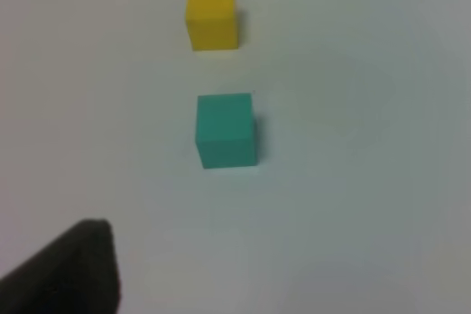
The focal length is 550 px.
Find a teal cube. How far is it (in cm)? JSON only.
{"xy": [226, 129], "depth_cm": 37.4}
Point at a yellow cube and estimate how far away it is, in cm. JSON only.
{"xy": [212, 17], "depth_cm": 44.8}
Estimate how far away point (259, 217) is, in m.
0.38
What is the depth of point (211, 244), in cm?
36.7
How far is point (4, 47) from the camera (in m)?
0.48
